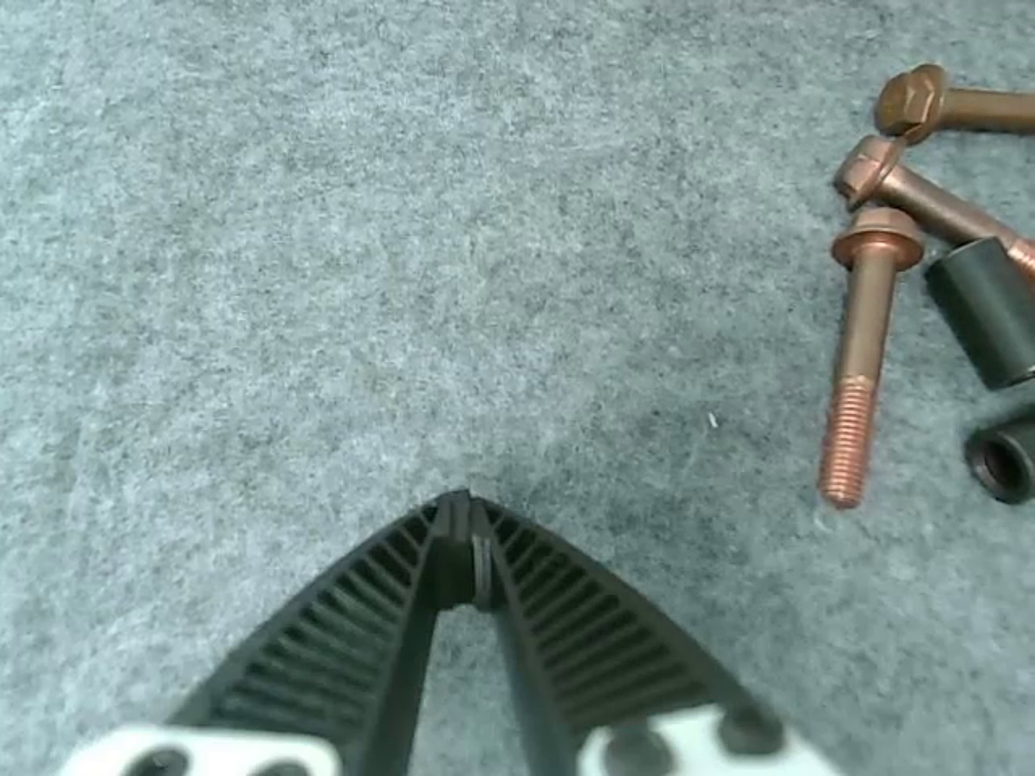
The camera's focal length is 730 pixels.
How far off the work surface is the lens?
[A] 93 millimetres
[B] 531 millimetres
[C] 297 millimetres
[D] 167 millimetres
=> [D]
